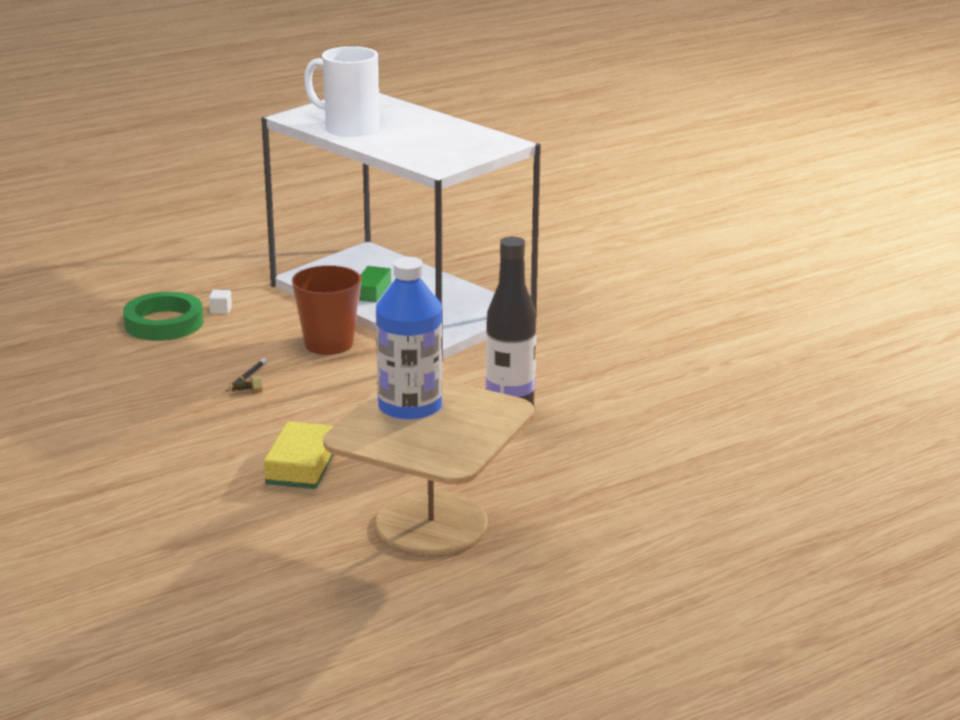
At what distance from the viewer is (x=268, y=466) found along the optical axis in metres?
1.852

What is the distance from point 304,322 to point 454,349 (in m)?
0.200

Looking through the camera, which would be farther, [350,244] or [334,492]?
[350,244]

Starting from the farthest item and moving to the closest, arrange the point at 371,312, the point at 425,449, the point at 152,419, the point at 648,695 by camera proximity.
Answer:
1. the point at 371,312
2. the point at 152,419
3. the point at 425,449
4. the point at 648,695

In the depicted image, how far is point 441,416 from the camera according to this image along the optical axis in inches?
68.62

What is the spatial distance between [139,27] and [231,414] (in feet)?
5.817

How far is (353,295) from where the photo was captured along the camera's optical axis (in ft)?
6.965

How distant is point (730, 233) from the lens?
253.2cm

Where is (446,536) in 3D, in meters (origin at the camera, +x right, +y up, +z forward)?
(-0.036, -0.189, 1.756)

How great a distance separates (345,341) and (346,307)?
0.054 m

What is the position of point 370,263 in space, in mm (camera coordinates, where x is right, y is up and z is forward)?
(-160, 141, 2386)

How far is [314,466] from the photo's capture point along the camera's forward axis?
1.841 metres

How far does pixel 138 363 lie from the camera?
2.129 m

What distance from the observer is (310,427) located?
6.288ft

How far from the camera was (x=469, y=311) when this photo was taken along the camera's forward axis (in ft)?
7.358

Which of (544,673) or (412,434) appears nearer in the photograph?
(544,673)

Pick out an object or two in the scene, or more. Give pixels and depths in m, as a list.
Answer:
- bolt [247,385]: 2.053 m
- cup [327,307]: 2.111 m

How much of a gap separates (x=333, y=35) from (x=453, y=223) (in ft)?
3.552
